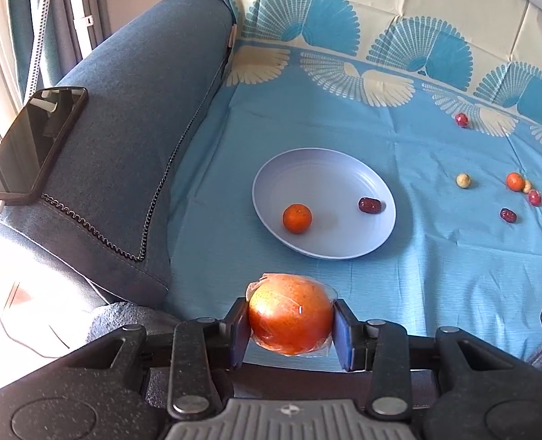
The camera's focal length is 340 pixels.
(1) Quick one: depth of the spot at pixel (12,142)? Round it.
Solution: Approx. 26 cm
(2) Of the two, the spot at pixel (80,17) and the spot at pixel (465,250), which one is farther back?
Solution: The spot at pixel (80,17)
(3) How far off is the spot at pixel (350,182) from whoever took this picture? Round it.
Solution: Approx. 50 cm
(4) Is the spot at pixel (311,132) less than 100 cm out from the lens? (Y/N)
Solution: Y
(5) Report the depth value at the spot at pixel (515,171). Round it.
Solution: Approx. 57 cm
